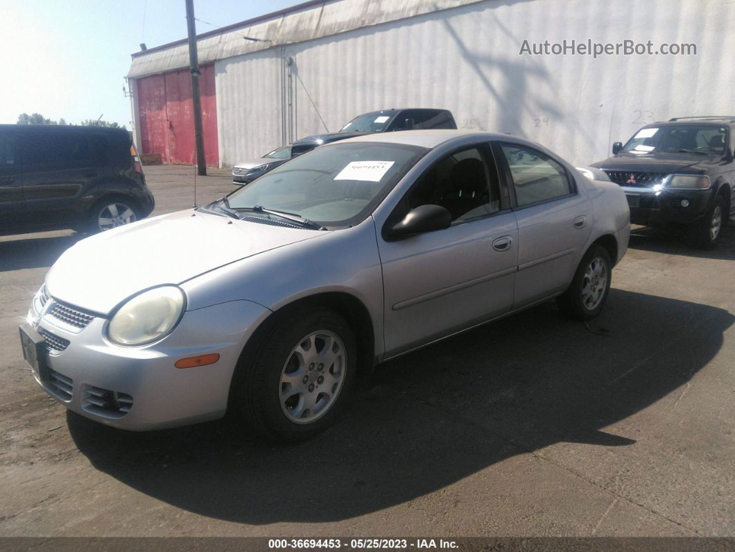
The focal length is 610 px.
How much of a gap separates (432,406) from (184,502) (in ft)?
4.90

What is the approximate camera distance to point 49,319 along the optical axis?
9.71 ft

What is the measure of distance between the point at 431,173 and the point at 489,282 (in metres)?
0.81

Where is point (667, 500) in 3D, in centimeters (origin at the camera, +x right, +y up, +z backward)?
(131, -98, -267)

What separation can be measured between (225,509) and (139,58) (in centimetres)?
3130

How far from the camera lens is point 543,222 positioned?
169 inches

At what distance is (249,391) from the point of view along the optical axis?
283 centimetres

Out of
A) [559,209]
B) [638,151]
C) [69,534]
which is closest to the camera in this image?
[69,534]

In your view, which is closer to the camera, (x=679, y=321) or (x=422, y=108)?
(x=679, y=321)

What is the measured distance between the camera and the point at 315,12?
19.2m

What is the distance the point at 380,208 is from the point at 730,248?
6.89m

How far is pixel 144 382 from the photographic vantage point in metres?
2.59

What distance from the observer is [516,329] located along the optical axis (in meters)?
4.88

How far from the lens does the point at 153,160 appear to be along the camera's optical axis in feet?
92.4

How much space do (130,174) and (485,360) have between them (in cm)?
616

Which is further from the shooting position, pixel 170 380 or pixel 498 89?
pixel 498 89

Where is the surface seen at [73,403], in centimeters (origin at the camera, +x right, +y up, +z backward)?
(-133, -58, -277)

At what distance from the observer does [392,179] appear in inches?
141

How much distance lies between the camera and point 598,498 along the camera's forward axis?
2.68m

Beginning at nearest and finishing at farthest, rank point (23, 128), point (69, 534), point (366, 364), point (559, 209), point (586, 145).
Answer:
1. point (69, 534)
2. point (366, 364)
3. point (559, 209)
4. point (23, 128)
5. point (586, 145)

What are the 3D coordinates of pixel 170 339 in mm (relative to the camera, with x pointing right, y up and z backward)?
(-843, -271, -2619)

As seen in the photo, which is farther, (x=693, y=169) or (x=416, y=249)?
(x=693, y=169)

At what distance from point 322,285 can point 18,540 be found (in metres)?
1.63
